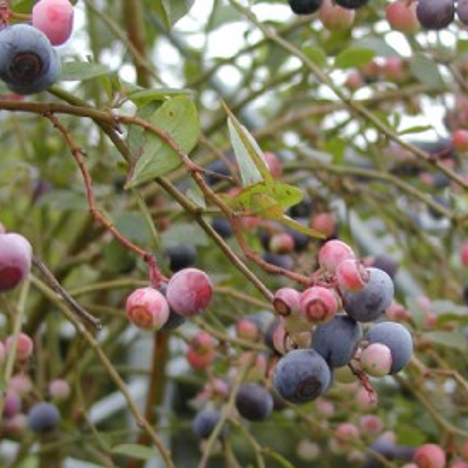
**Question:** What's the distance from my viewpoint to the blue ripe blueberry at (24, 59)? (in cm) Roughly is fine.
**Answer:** roughly 37 cm

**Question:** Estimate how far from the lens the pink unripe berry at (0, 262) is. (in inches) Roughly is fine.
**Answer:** roughly 14 in

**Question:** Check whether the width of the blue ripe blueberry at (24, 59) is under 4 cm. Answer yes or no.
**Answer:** yes

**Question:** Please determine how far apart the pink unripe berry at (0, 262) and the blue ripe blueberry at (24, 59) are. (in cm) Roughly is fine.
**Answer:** roughly 5 cm

